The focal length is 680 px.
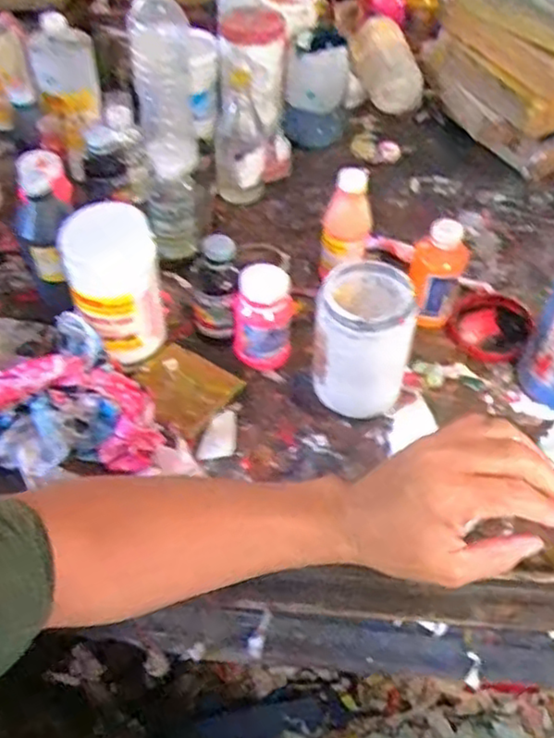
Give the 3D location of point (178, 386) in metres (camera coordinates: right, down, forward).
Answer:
(-0.108, 0.019, 0.738)

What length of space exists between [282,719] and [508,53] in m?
1.296

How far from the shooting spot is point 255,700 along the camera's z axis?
139.3cm

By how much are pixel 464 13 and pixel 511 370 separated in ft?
1.903

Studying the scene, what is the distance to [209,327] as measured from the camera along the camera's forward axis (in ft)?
2.620

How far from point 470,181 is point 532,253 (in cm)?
18.4

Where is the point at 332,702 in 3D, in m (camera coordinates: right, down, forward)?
(0.121, 0.728, 1.438)

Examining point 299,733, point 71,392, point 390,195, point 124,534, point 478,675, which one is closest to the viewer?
point 124,534

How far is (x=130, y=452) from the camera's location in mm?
693

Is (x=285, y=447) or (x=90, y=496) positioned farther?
(x=285, y=447)

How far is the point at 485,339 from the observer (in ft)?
2.708

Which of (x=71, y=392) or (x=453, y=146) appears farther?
(x=453, y=146)

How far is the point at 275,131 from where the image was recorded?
1.119 meters

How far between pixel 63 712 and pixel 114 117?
1220mm

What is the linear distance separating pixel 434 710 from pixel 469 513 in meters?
1.175

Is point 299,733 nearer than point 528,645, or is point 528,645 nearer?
point 528,645

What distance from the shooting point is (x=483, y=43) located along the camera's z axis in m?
1.058

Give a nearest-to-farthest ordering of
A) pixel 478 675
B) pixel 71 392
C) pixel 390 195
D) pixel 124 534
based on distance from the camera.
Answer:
pixel 124 534
pixel 71 392
pixel 478 675
pixel 390 195

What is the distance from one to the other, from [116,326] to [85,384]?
0.311 feet

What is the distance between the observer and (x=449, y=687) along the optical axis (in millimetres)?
1371

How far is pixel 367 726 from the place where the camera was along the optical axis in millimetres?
1403

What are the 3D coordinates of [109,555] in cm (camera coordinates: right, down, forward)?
(-10.8, 12.0, 42.6)

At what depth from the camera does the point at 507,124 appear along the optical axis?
1.058 meters
